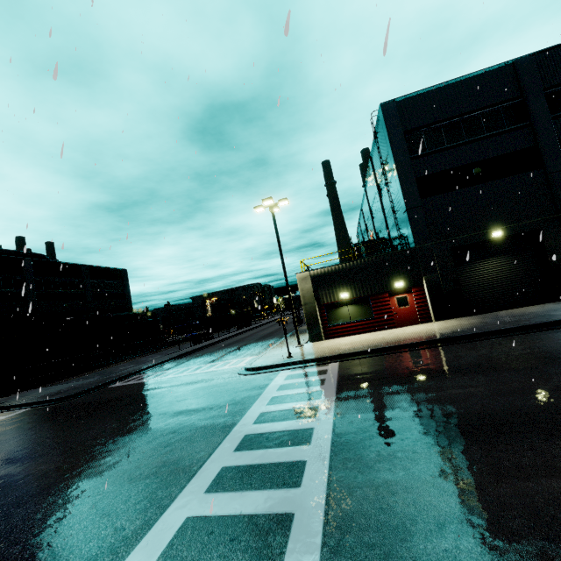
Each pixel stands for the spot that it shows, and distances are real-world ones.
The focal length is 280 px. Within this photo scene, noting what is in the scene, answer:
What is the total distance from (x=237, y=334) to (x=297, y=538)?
136 ft

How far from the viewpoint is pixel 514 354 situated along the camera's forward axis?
9500mm

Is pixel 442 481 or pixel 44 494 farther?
pixel 44 494

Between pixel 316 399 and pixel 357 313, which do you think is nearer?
pixel 316 399

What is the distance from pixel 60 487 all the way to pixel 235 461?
4.26m

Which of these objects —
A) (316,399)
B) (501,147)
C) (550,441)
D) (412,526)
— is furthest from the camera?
(501,147)

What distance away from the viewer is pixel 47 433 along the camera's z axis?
11.2 meters

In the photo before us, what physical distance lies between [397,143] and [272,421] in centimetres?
1871

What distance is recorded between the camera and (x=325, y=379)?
11.0 meters

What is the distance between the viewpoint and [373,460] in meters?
5.23

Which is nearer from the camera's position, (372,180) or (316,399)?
(316,399)

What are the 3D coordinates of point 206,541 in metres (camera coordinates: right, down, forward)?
(-1.09, 3.82, 4.11)

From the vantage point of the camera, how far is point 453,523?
3588 millimetres

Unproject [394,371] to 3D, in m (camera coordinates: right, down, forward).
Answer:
(4.17, 3.33, 10.30)

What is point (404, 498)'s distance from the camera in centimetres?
417

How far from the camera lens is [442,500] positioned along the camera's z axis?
400 centimetres

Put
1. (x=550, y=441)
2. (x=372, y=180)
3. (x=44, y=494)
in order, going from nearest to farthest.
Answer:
(x=550, y=441)
(x=44, y=494)
(x=372, y=180)

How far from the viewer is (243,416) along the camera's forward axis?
877 cm

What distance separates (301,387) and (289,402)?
1.53 m

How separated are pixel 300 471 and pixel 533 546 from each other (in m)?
3.38

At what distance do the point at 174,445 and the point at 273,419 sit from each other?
2.75 metres

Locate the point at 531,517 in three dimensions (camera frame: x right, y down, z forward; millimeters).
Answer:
(3095, 2922, 3457)

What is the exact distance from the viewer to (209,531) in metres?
4.29
